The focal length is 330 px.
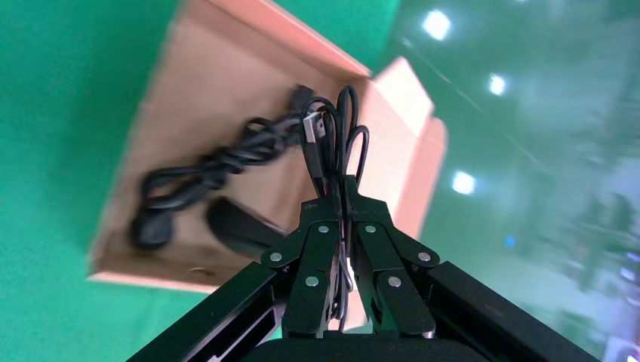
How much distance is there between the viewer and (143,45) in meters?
0.258

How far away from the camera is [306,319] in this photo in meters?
0.077

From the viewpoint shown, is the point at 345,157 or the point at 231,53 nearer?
the point at 345,157

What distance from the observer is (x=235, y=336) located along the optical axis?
8.2cm

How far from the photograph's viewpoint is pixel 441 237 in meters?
0.557

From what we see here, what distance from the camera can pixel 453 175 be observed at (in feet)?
1.815

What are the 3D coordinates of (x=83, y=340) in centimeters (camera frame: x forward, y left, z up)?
(26.4, 19.3, -12.7)

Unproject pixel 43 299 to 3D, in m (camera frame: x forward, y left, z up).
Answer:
(0.245, 0.210, -0.087)

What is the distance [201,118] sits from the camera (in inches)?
11.53

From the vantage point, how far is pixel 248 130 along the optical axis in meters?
0.314

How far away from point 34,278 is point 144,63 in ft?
0.595

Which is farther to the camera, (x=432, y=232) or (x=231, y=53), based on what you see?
(x=432, y=232)

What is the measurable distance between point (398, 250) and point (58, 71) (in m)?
0.265

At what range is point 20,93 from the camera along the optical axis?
22.1 cm

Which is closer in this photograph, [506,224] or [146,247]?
[146,247]

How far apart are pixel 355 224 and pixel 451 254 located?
1.729 feet

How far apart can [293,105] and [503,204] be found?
546mm
